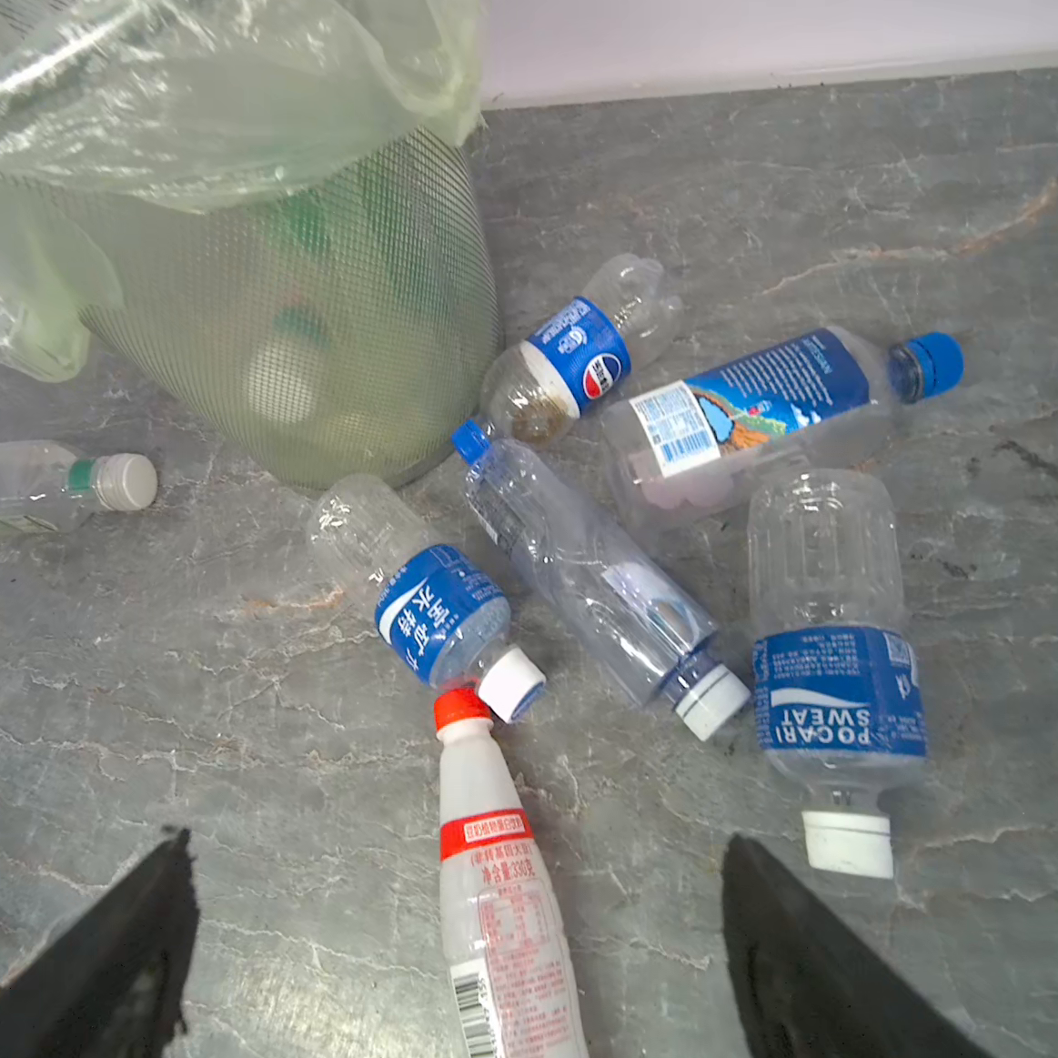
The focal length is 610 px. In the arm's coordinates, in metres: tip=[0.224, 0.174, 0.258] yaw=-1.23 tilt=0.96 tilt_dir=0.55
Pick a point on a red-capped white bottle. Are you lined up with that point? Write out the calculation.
Red-capped white bottle: pixel (504, 942)
Going straight down, the gripper lands at: (596, 859)
Error right in the picture: about -0.035 m
Error up in the picture: about -0.028 m
Picture right, in the arm's axes = (cos(yaw), sin(yaw)) = (cos(-1.23), sin(-1.23)) = (0.334, -0.942)
Picture up, in the arm's axes = (-sin(yaw), cos(yaw)) = (0.942, 0.334)
Move = error right * picture right + error up * picture up = -0.035 * (0.334, -0.942) + (-0.028) * (0.942, 0.334) = (-0.038, 0.024) m
Goal = tip + move = (0.224, 0.174) + (-0.038, 0.024) = (0.186, 0.198) m
Length of the move = sqrt((-0.038)^2 + 0.024^2) = 0.045 m
Lined up (within 0.02 m)? 0.045 >= 0.02, so no
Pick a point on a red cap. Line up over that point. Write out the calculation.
Red cap: pixel (456, 707)
Going straight down, the gripper lands at: (596, 859)
Error right in the picture: about -0.062 m
Error up in the picture: about 0.068 m
Picture right, in the arm's axes = (cos(yaw), sin(yaw)) = (cos(-1.23), sin(-1.23)) = (0.334, -0.942)
Picture up, in the arm's axes = (-sin(yaw), cos(yaw)) = (0.942, 0.334)
Move = error right * picture right + error up * picture up = -0.062 * (0.334, -0.942) + 0.068 * (0.942, 0.334) = (0.043, 0.081) m
Goal = tip + move = (0.224, 0.174) + (0.043, 0.081) = (0.267, 0.255) m
Length of the move = sqrt(0.043^2 + 0.081^2) = 0.092 m
Lined up already (within 0.02 m)? 0.092 >= 0.02, so no
